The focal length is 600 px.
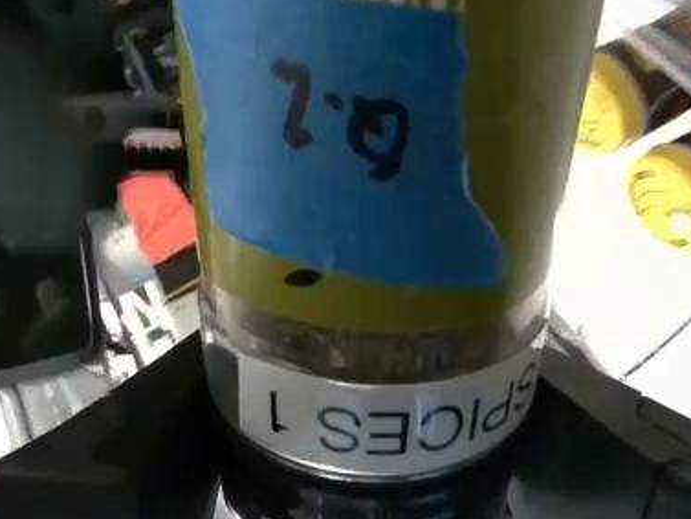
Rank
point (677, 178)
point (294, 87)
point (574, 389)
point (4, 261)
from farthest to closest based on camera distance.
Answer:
point (677, 178)
point (4, 261)
point (574, 389)
point (294, 87)

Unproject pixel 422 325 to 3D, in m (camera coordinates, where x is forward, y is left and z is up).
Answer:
(0.068, -0.009, -0.007)

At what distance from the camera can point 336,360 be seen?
69 millimetres

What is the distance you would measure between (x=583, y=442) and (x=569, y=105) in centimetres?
4.0

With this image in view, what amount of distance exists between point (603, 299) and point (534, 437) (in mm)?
525

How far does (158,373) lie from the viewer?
81 millimetres

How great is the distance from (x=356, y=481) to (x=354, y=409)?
0.01m

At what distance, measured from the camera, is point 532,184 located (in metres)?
0.07

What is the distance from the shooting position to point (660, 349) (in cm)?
52.7

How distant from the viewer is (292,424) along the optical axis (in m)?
0.07

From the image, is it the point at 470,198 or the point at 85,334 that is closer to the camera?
the point at 470,198

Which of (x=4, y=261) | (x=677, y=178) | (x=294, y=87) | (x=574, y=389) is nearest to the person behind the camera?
(x=294, y=87)

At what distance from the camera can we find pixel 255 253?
6.8cm

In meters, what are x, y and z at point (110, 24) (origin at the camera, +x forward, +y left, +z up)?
(0.153, 0.063, 0.063)

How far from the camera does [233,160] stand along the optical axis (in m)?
0.07

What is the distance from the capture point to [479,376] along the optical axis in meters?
0.07

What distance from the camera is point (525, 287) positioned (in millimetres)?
73

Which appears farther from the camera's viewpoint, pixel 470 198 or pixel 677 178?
pixel 677 178

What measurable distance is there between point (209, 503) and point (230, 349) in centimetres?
2.8

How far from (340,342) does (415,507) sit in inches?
0.99

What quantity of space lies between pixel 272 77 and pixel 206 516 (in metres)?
0.06

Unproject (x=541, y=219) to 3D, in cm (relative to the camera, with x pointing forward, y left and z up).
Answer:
(7.1, -2.3, 0.5)

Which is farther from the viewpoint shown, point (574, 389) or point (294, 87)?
point (574, 389)
